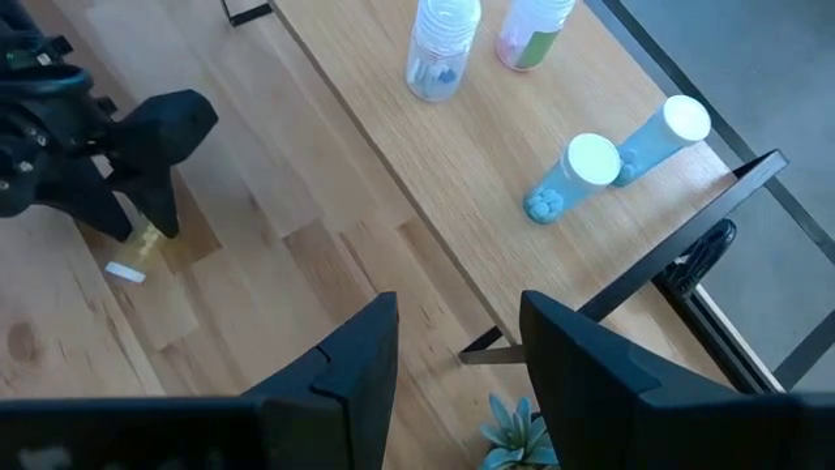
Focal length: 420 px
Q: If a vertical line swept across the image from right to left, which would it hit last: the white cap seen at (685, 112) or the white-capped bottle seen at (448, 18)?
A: The white-capped bottle
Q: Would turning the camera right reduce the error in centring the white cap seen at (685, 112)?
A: Yes
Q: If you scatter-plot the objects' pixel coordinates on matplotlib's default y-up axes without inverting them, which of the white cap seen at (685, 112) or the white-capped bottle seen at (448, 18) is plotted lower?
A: The white-capped bottle
